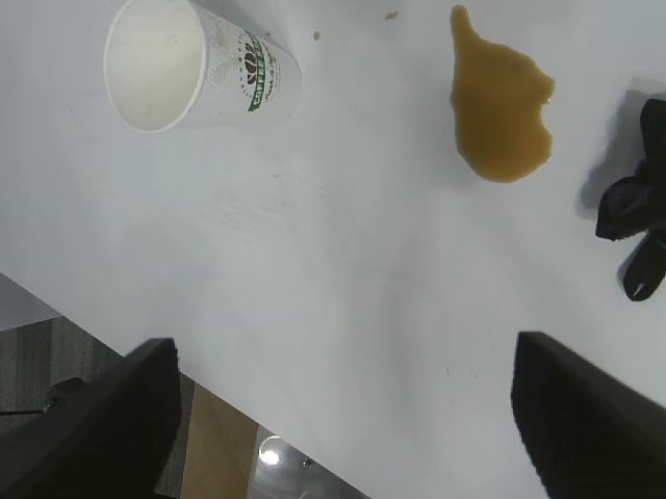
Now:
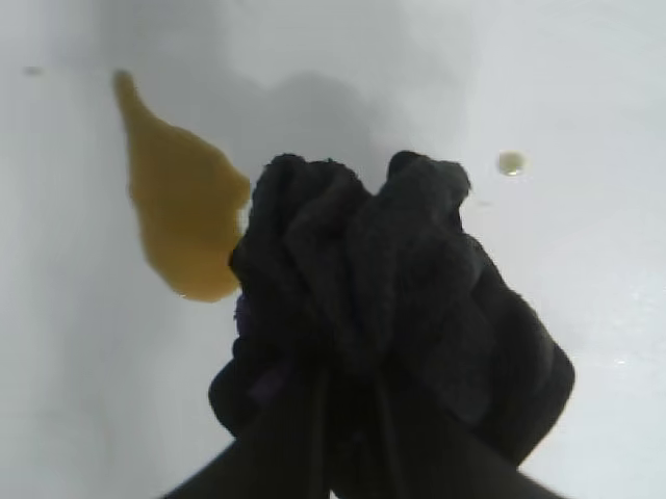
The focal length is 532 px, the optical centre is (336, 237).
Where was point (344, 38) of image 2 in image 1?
out of view
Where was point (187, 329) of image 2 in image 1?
[487, 206]
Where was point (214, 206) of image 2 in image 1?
[520, 101]
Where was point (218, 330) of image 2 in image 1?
[513, 206]
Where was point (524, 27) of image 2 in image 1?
out of view
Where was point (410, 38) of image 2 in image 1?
out of view
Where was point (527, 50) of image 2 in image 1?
out of view
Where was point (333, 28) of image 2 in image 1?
out of view
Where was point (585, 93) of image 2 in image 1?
out of view
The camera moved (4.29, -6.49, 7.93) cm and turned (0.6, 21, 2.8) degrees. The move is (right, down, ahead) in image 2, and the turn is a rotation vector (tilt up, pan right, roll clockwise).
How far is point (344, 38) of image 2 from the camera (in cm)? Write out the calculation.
Match in image 1: out of view, so can't triangulate
Estimated depth: about 24.4 cm
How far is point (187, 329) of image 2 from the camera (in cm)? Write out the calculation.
Match in image 1: (487, 206)
Lens distortion: small
With the camera's turn undone = (487, 206) rotated by (-0.6, -21, -2.8) degrees = (287, 210)
Parallax in y = 210 - 329 = -119 px
Pixels from centre = 210 - 237 = -27 px
Depth = (focal length * move down - pixels from centre * move ahead) / parallax = (532 * (-6.49) - (-27) * 7.93) / (-119) = (-3452.68 - (-214.11)) / (-119) = -3238.57 / (-119) = 27.2 cm
